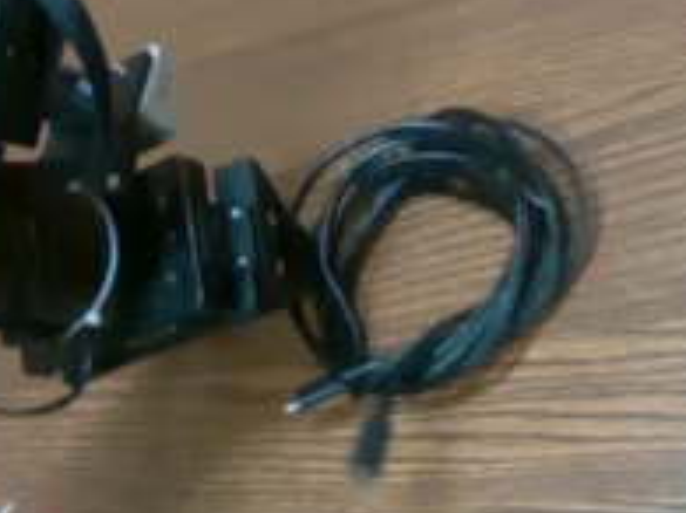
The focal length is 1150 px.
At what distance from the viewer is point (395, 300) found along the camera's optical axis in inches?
20.72

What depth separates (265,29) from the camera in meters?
0.682

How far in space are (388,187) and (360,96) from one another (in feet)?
0.250

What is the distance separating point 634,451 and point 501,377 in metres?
0.069

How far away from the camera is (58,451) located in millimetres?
598

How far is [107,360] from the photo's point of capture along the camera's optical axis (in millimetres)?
476

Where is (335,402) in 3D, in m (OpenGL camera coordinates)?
(-0.001, -0.063, -0.516)

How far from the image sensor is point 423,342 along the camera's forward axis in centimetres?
49.6

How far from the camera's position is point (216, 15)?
71.5cm

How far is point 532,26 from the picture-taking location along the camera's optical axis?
0.563m

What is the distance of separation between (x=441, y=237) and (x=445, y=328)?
0.051 m

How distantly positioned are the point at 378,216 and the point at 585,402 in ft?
0.499

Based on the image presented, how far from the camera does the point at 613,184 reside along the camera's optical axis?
0.491m

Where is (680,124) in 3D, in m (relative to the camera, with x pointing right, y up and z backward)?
(0.149, 0.058, -0.486)

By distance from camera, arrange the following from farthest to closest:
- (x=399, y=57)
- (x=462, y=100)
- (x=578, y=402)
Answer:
(x=399, y=57)
(x=462, y=100)
(x=578, y=402)

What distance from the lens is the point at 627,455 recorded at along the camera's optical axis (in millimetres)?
428

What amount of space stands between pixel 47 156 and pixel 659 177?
0.247m

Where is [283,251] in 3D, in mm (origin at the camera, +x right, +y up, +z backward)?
(-23, 3, -501)

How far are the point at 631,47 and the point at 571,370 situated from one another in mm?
164

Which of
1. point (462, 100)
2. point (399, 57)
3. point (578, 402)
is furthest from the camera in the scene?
point (399, 57)

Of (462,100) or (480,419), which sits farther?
(462,100)

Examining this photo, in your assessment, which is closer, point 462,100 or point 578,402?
point 578,402
